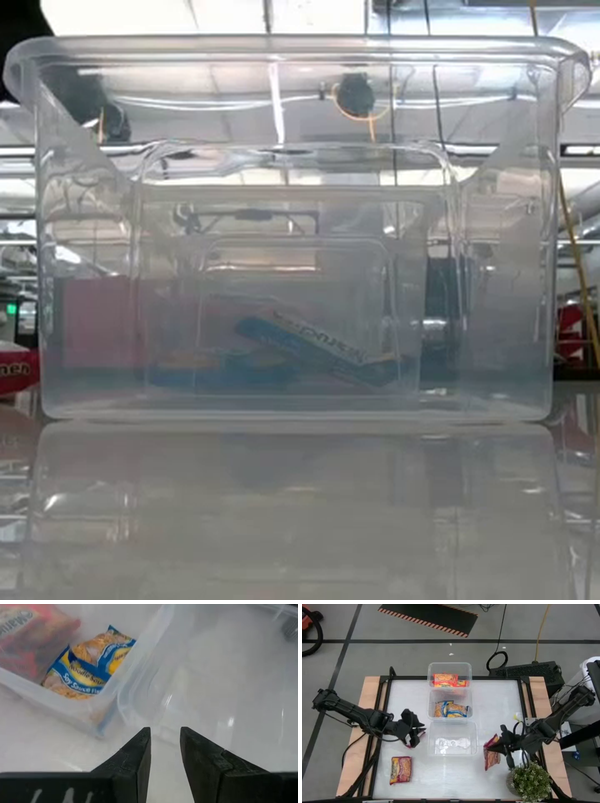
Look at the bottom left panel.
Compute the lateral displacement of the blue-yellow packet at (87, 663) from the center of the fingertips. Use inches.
left 4.4in
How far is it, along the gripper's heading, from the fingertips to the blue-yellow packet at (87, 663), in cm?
around 19.8cm
